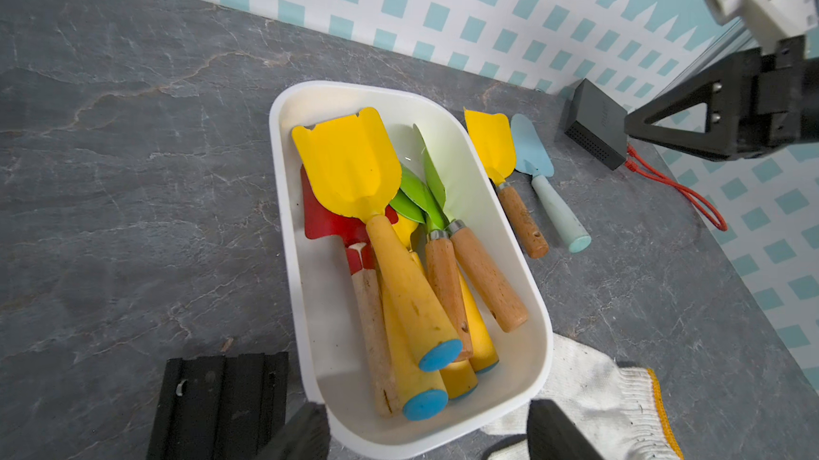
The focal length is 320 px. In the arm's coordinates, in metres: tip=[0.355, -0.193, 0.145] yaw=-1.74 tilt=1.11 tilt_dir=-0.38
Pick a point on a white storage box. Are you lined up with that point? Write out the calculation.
White storage box: pixel (328, 329)
Spot straight below the gripper: (367, 438)
Gap right in the picture: about -0.019 m
Gap up in the picture: about 0.067 m
Picture right, in the arm's axes = (cos(yaw), sin(yaw)) = (cos(-1.74), sin(-1.74)) = (-0.168, -0.986)
Picture up, in the arm's axes = (-sin(yaw), cos(yaw)) = (0.986, -0.168)
Move = gap right * picture right + gap up * picture up = -0.019 * (-0.168, -0.986) + 0.067 * (0.986, -0.168) = (0.069, 0.007) m
Goal = tip + move = (0.355, -0.193) + (0.069, 0.007) = (0.424, -0.186) m
Length of the move = sqrt(0.069^2 + 0.007^2) = 0.069 m
Lined up (within 0.02 m)? 0.069 >= 0.02, so no
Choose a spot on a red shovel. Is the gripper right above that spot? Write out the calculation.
Red shovel: pixel (325, 224)
Spot straight below the gripper: (367, 438)
Gap right in the picture: about -0.035 m
Gap up in the picture: about 0.127 m
Picture right, in the arm's axes = (cos(yaw), sin(yaw)) = (cos(-1.74), sin(-1.74)) = (-0.168, -0.986)
Picture up, in the arm's axes = (-sin(yaw), cos(yaw)) = (0.986, -0.168)
Move = gap right * picture right + gap up * picture up = -0.035 * (-0.168, -0.986) + 0.127 * (0.986, -0.168) = (0.131, 0.013) m
Goal = tip + move = (0.355, -0.193) + (0.131, 0.013) = (0.486, -0.180) m
Length of the move = sqrt(0.131^2 + 0.013^2) = 0.132 m
Lined up (within 0.02 m)? 0.132 >= 0.02, so no
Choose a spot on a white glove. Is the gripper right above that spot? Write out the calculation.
White glove: pixel (608, 398)
Spot straight below the gripper: (367, 438)
Gap right in the picture: about 0.227 m
Gap up in the picture: about 0.038 m
Picture right, in the arm's axes = (cos(yaw), sin(yaw)) = (cos(-1.74), sin(-1.74)) = (-0.168, -0.986)
Picture up, in the arm's axes = (-sin(yaw), cos(yaw)) = (0.986, -0.168)
Move = gap right * picture right + gap up * picture up = 0.227 * (-0.168, -0.986) + 0.038 * (0.986, -0.168) = (-0.001, -0.230) m
Goal = tip + move = (0.355, -0.193) + (-0.001, -0.230) = (0.354, -0.423) m
Length of the move = sqrt((-0.001)^2 + (-0.230)^2) = 0.230 m
Lined up (within 0.02 m)? 0.230 >= 0.02, so no
